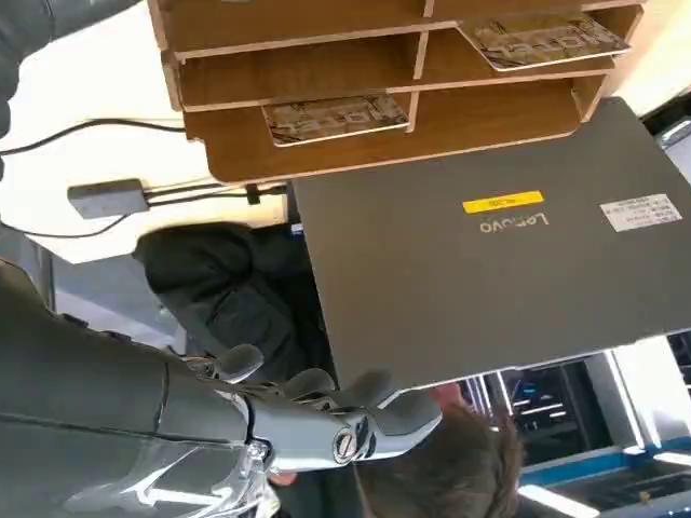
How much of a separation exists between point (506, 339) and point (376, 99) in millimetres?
241

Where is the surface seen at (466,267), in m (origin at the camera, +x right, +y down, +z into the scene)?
(0.102, 0.007, 0.404)

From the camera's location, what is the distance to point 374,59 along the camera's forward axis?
21.2cm

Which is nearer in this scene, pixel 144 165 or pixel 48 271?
pixel 144 165

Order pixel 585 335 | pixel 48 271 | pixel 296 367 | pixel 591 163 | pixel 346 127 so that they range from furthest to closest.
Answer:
1. pixel 48 271
2. pixel 296 367
3. pixel 591 163
4. pixel 585 335
5. pixel 346 127

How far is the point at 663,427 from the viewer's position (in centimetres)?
431.7

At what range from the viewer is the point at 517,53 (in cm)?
18.1

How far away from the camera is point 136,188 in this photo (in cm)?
45.8

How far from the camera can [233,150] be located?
224 mm

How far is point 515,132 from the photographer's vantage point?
25.0cm

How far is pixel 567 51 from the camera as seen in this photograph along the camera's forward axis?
18.2 centimetres

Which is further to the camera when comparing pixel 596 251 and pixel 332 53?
pixel 596 251

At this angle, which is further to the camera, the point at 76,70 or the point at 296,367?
the point at 296,367

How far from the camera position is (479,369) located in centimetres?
35.7

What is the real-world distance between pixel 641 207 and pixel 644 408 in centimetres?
479.3

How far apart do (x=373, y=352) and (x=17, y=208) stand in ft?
1.270

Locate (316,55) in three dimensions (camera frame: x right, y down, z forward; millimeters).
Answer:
(-13, -91, 209)

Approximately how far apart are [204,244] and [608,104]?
492mm

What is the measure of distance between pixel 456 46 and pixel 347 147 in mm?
68

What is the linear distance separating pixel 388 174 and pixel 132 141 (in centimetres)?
23.4

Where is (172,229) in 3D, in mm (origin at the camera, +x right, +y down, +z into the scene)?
(-225, -38, 592)

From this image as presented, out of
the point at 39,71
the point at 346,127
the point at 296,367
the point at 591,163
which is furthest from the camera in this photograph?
the point at 296,367

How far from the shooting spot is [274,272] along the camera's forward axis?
26.82 inches
